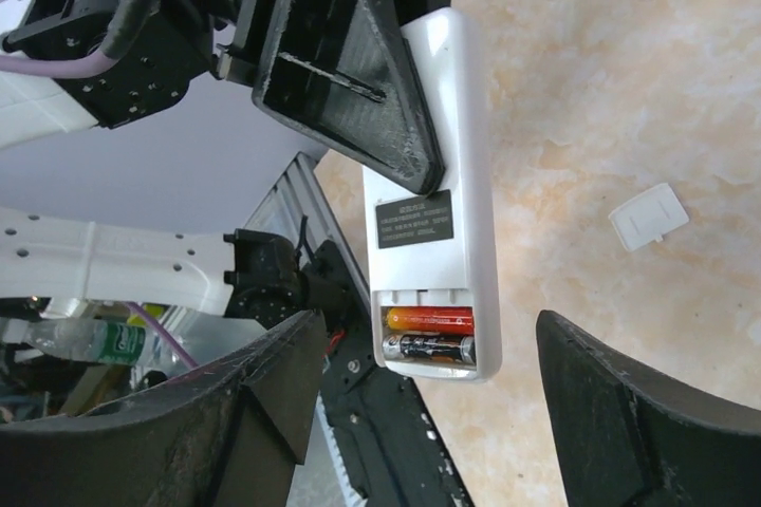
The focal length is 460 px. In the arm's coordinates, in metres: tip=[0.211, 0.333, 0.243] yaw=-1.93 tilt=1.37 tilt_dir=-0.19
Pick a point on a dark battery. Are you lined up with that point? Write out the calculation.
Dark battery: at (434, 348)
Spot straight below the gripper: (452, 328)
Offset right in the image ≈ -0.011 m
Offset up in the image ≈ -0.005 m
Image right, in the arm's axes = (cos(yaw), sin(yaw)) = (cos(-1.93), sin(-1.93)) = (-0.352, -0.936)
Image up, in the arm's axes = (-sin(yaw), cos(yaw)) = (0.936, -0.352)
Move = offset right × image right + offset up × image up = -0.011 × (-0.352, -0.936) + (-0.005) × (0.936, -0.352) = (-0.001, 0.012) m
New position = tip + move = (0.211, 0.333) + (-0.001, 0.012) = (0.210, 0.345) m
Distance to move = √((-0.001)² + 0.012²) = 0.012 m
Lined up (within 0.02 m)? 0.012 < 0.02, so yes
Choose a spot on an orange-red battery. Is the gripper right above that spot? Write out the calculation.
Orange-red battery: at (428, 319)
Spot straight below the gripper: (452, 328)
Offset right in the image ≈ -0.010 m
Offset up in the image ≈ 0.005 m
Image right, in the arm's axes = (cos(yaw), sin(yaw)) = (cos(-1.93), sin(-1.93)) = (-0.352, -0.936)
Image up, in the arm's axes = (-sin(yaw), cos(yaw)) = (0.936, -0.352)
Move = offset right × image right + offset up × image up = -0.010 × (-0.352, -0.936) + 0.005 × (0.936, -0.352) = (0.008, 0.008) m
New position = tip + move = (0.211, 0.333) + (0.008, 0.008) = (0.219, 0.341) m
Distance to move = √(0.008² + 0.008²) = 0.011 m
Lined up (within 0.02 m)? 0.011 < 0.02, so yes
